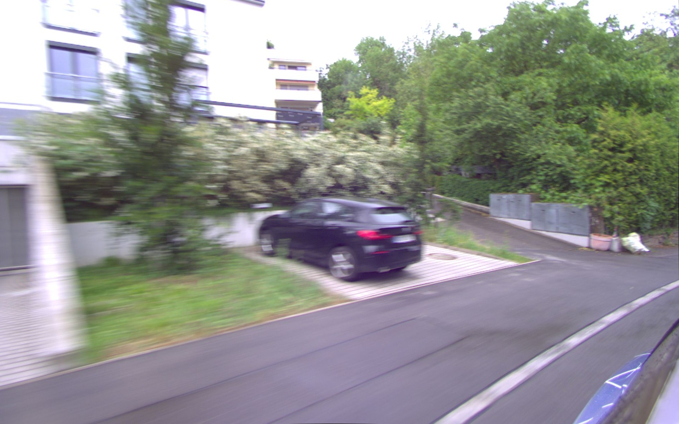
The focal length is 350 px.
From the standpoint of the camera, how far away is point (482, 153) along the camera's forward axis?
17.8 m

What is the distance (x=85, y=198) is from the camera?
7.48 metres

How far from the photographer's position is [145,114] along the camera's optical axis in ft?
20.7

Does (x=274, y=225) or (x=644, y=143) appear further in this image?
(x=644, y=143)

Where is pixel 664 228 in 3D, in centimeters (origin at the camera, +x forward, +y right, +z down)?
(1340, 1259, 75)

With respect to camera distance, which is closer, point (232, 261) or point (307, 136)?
point (232, 261)

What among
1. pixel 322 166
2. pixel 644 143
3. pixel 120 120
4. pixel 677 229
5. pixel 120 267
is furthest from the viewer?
pixel 677 229

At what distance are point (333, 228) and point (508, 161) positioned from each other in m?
13.2

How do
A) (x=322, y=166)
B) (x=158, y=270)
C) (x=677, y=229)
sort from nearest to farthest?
(x=158, y=270) < (x=322, y=166) < (x=677, y=229)

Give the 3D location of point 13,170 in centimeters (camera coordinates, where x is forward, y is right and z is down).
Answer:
(715, -655, -73)

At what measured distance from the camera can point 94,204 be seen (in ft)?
26.5

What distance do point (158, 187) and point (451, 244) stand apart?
765 centimetres

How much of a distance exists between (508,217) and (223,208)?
12.3m

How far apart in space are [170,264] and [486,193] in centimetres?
1555

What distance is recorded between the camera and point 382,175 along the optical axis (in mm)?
12919

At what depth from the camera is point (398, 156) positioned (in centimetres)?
1232

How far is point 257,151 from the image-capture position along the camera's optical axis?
34.2ft

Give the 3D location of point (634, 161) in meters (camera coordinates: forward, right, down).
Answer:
(11.45, 9.76, -1.47)

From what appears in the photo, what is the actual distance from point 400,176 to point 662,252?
8.56 m

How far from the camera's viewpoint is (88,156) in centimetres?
758

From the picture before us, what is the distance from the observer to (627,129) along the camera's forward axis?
11.6 m

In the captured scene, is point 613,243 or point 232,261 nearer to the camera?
point 232,261

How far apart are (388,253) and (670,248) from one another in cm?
1216
